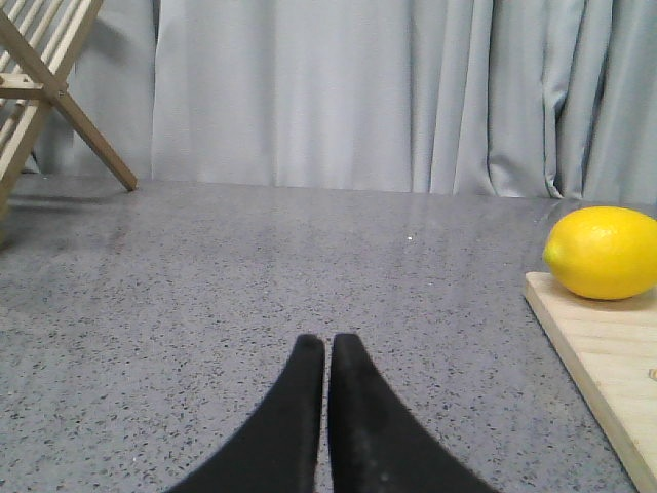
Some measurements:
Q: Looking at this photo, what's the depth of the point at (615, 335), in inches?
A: It's roughly 12.4 in from the lens.
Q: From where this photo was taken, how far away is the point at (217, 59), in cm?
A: Roughly 67.8 cm.
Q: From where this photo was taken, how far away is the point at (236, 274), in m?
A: Roughly 0.429 m.
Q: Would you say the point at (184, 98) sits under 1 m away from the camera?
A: Yes.
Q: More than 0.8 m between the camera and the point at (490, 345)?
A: No.
